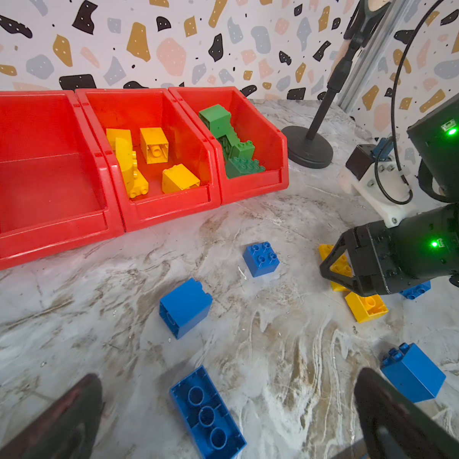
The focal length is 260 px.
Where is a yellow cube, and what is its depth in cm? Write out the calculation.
Pixel: (179, 179)
Endpoints: (161, 181), (193, 174)
Size in pixels = sqrt((193 - 161)^2 + (181 - 174)^2) = 33 px
True size: about 4.2 cm
Depth = focal length * true size / size in pixels = 260 * 4.2 / 33 = 33.1 cm
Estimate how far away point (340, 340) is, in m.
0.29
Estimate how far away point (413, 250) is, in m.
0.23
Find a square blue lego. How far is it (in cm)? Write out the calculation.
Pixel: (213, 429)
Endpoints: (187, 428), (225, 406)
Size in pixels = sqrt((225 - 187)^2 + (428 - 406)^2) = 44 px
True size: about 3.3 cm
Depth = focal length * true size / size in pixels = 260 * 3.3 / 44 = 19.5 cm
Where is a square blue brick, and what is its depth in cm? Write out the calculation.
Pixel: (184, 305)
Endpoints: (165, 322), (203, 291)
Size in pixels = sqrt((203 - 165)^2 + (322 - 291)^2) = 49 px
True size: about 4.9 cm
Depth = focal length * true size / size in pixels = 260 * 4.9 / 49 = 26.0 cm
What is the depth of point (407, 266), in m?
0.24
